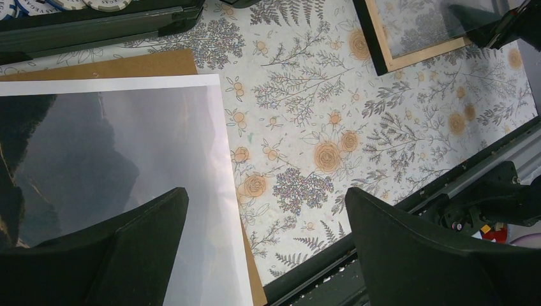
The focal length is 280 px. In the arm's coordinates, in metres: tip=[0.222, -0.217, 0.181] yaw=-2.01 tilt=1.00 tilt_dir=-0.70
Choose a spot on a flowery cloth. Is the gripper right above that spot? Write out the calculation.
Flowery cloth: at (337, 127)
Where the gripper would land: (213, 183)
Gap right in the image ≈ 0.162 m
Gap up in the image ≈ 0.073 m
Image right, in the arm's axes = (cos(yaw), sin(yaw)) = (cos(-2.01), sin(-2.01)) = (-0.425, -0.905)
Image up, in the arm's axes = (-sin(yaw), cos(yaw)) = (0.905, -0.425)
Move = gap right × image right + gap up × image up = 0.162 × (-0.425, -0.905) + 0.073 × (0.905, -0.425) = (-0.003, -0.178) m
Target = tip + move = (0.222, -0.217) + (-0.003, -0.178) = (0.219, -0.395) m
Distance to move = √((-0.003)² + (-0.178)²) = 0.178 m
Lined up (within 0.02 m)? 0.178 ≥ 0.02, so no
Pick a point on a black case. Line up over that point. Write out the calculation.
Black case: at (44, 35)
Where the gripper would land: (213, 183)
Gap right in the image ≈ -0.146 m
Gap up in the image ≈ 0.121 m
Image right, in the arm's axes = (cos(yaw), sin(yaw)) = (cos(-2.01), sin(-2.01)) = (-0.425, -0.905)
Image up, in the arm's axes = (-sin(yaw), cos(yaw)) = (0.905, -0.425)
Move = gap right × image right + gap up × image up = -0.146 × (-0.425, -0.905) + 0.121 × (0.905, -0.425) = (0.172, 0.081) m
Target = tip + move = (0.222, -0.217) + (0.172, 0.081) = (0.394, -0.136) m
Distance to move = √(0.172² + 0.081²) = 0.190 m
Lined up to begin with (within 0.02 m)? 0.190 ≥ 0.02, so no
